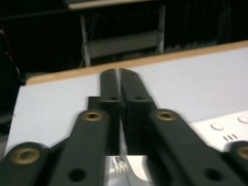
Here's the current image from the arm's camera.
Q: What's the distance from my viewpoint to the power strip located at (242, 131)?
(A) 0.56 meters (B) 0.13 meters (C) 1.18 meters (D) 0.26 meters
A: D
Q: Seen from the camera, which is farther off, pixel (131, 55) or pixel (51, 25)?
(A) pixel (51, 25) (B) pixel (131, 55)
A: B
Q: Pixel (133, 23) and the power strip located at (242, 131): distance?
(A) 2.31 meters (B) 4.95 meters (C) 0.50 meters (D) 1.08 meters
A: A
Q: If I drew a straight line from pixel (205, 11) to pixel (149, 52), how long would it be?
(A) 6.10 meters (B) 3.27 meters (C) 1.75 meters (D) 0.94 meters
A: D
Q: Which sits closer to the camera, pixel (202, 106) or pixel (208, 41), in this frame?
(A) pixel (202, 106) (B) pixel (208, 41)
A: A
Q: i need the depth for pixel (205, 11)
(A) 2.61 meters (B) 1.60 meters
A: A
